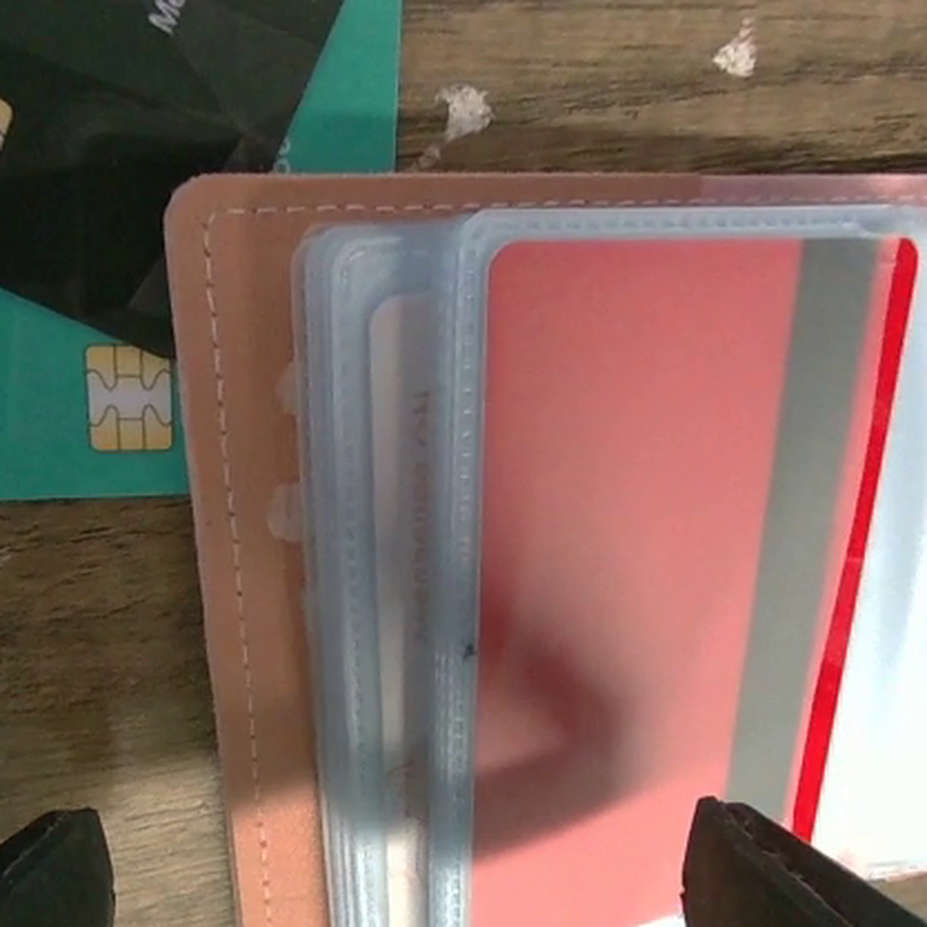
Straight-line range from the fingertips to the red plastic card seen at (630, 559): 0.041 metres.
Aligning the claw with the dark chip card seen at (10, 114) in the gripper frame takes 0.036 metres left and 0.074 metres up.
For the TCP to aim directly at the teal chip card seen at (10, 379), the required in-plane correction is 0.039 metres left and 0.050 metres up.
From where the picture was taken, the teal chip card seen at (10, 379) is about 0.087 metres away.
